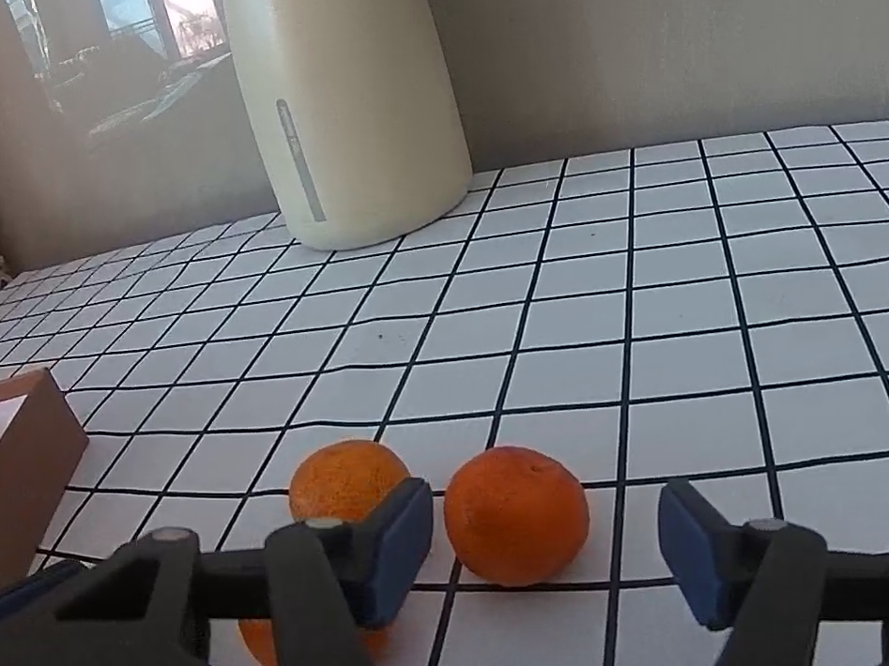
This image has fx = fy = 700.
The cream thermos jug at [346, 88] appears at a camera distance of 37.5 cm.
For the small orange fruit at [513, 507], the width is 3.8 cm.
From the camera's viewpoint, the farther of the box at [28, 469] and the small orange fruit at [513, 507] is the box.
The depth of the small round orange mandarin at [346, 477] is 19.5 cm.
